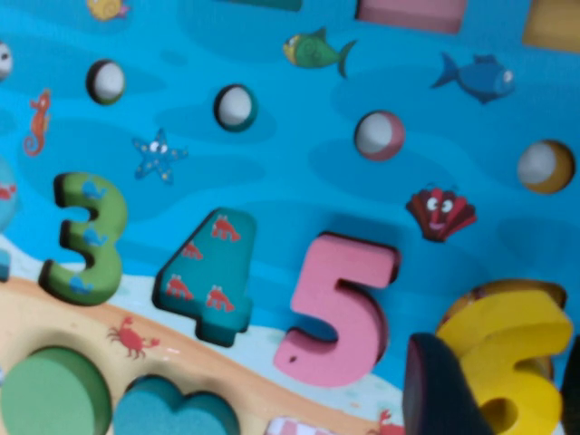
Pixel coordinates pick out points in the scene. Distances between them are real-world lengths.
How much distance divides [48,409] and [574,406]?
0.138 meters

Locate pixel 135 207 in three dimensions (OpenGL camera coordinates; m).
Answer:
(-0.041, 0.005, -0.155)

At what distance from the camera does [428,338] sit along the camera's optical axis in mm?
110

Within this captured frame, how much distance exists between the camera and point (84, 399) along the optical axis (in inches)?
6.22

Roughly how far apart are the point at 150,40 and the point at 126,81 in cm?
1.3

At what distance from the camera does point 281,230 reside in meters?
0.143

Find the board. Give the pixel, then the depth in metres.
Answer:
[273,163], 0.141 metres

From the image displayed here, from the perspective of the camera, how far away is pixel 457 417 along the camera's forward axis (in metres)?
0.081

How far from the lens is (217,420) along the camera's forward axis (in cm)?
14.8

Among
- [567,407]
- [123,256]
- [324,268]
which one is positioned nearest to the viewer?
[567,407]

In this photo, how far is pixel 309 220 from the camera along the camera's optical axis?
14.0 cm

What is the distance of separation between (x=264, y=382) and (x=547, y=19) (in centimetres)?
11.2

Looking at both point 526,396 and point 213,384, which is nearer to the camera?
point 526,396

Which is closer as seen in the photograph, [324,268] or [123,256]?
[324,268]

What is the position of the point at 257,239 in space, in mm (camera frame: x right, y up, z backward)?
(-7, -4, -145)

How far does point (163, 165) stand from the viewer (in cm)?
15.0

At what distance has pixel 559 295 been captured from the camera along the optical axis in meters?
0.127

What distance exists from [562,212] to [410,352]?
50 mm
